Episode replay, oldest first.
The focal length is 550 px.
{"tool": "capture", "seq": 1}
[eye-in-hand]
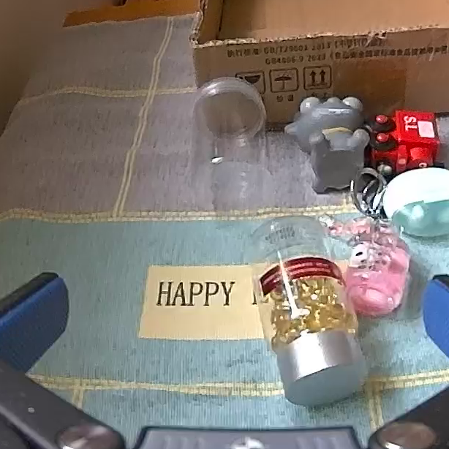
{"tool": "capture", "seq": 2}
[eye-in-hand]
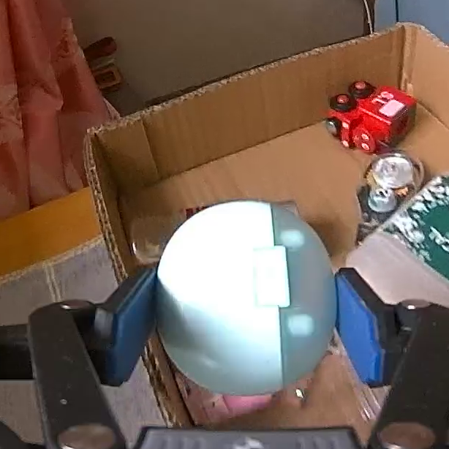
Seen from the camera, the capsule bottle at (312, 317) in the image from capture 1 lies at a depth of 24 cm.
